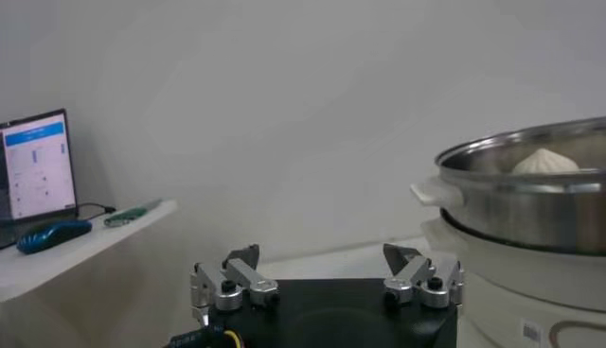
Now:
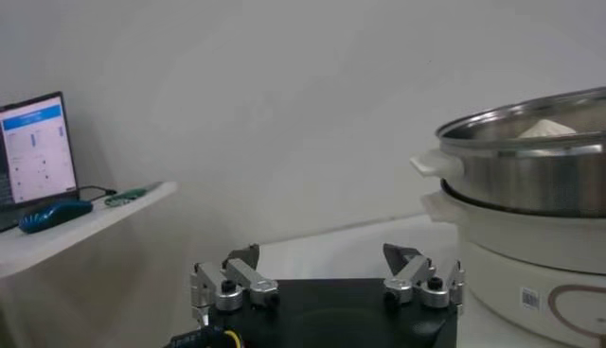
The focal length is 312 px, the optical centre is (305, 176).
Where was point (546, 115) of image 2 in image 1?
[544, 143]
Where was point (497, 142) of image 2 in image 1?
[496, 176]
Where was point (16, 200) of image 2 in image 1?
[15, 217]
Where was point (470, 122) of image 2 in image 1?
[469, 148]
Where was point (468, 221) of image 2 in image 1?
[467, 251]
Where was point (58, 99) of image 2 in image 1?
[61, 116]
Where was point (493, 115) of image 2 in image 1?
[492, 142]
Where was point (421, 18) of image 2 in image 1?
[421, 43]
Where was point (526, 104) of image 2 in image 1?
[524, 132]
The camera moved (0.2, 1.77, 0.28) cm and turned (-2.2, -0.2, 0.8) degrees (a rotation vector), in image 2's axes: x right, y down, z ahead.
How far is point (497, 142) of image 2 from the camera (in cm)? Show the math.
Same point in image 1: (496, 176)
Lens distortion: small
With the camera's turn undone = (496, 176) rotated by (2.2, 0.2, -0.8) degrees = (498, 161)
Parallax in y = 161 - 142 = 19 px
Pixels from centre = 161 - 176 = -15 px
Depth = (focal length · move down - pixels from centre · move ahead) / parallax = (312 · 1.77 - (-15) · 0.28) / 19 = (552.24 - (-4.2)) / 19 = 556.44 / 19 = 29.3 cm
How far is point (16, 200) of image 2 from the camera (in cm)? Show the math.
Same point in image 1: (15, 217)
Lens distortion: small
With the camera's turn undone = (15, 217) rotated by (2.2, 0.2, -0.8) degrees = (19, 209)
Parallax in y = 209 - 200 = 9 px, too small to triangulate
Depth by eye ≈ 71.9 cm
